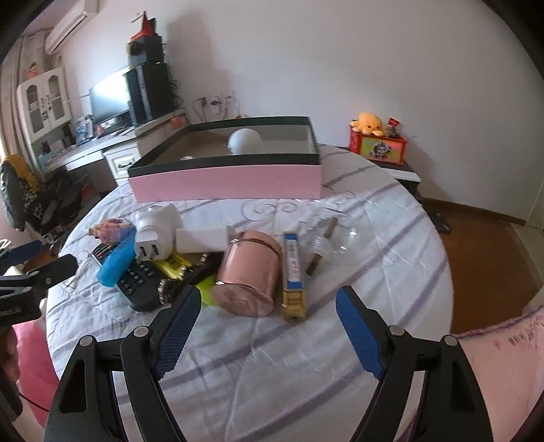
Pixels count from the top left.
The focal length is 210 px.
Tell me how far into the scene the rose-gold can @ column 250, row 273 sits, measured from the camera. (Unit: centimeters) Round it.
13 centimeters
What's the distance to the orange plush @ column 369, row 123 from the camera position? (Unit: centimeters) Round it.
98 centimeters
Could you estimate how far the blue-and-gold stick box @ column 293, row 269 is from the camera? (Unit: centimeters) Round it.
16 centimeters
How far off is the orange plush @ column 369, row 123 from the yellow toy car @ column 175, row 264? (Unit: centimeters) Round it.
117 centimeters
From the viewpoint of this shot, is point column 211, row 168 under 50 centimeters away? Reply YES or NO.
YES
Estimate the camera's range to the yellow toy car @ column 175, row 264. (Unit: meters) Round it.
0.17 meters
